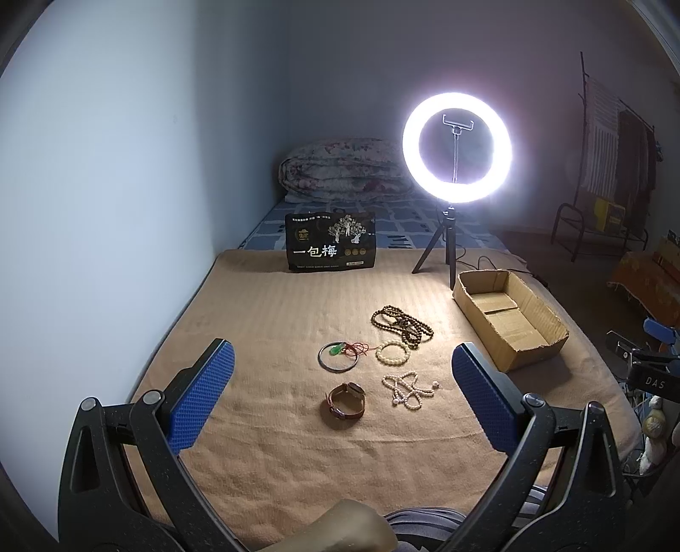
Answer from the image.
d(the point at (544, 131), the point at (453, 102)) (feet) = 6
depth diff the point at (544, 131) - the point at (322, 482) (feet) = 4
the point at (300, 97) camera depth (feet) = 5
true distance the point at (468, 229) to the point at (361, 202) (feet) = 2
camera range to the point at (361, 202) (feet) = 4
camera depth of the point at (468, 229) (feet) = 3
